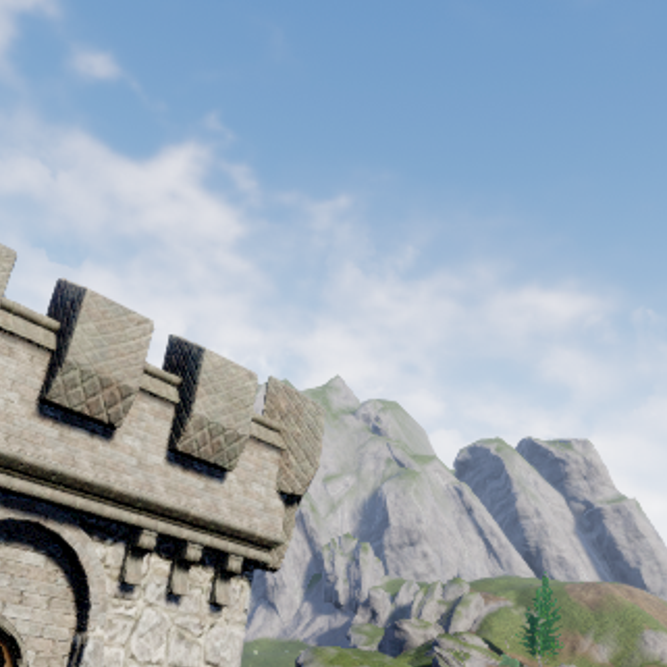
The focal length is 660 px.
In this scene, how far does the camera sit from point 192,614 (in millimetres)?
11483

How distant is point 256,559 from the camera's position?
12350mm

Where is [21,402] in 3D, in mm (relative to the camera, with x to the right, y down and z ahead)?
(-4566, 1022, 9072)

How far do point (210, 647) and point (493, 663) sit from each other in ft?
218

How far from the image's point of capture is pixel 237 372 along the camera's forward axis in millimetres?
11935

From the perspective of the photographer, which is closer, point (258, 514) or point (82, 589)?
point (82, 589)

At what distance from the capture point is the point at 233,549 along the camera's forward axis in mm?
11919

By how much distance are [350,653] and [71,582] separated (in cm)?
5415

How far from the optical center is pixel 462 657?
67364 mm

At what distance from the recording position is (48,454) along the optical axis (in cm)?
929

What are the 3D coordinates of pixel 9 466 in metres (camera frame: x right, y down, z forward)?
(-4.62, 1.91, 8.83)

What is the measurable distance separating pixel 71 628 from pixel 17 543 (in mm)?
1604

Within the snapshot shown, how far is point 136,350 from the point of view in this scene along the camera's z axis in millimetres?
10226

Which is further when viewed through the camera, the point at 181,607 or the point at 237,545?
the point at 237,545

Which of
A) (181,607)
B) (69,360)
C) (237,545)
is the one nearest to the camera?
(69,360)

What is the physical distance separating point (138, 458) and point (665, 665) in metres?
85.7

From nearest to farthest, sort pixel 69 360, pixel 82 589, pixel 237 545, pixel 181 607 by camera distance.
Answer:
1. pixel 69 360
2. pixel 82 589
3. pixel 181 607
4. pixel 237 545

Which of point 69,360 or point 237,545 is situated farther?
point 237,545

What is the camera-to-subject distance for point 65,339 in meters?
9.46

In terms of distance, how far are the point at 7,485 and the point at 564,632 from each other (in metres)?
88.6

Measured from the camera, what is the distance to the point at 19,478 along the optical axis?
902 centimetres

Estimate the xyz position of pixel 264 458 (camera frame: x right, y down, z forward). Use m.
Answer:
(-1.42, 2.38, 12.83)

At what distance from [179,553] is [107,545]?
1.38m
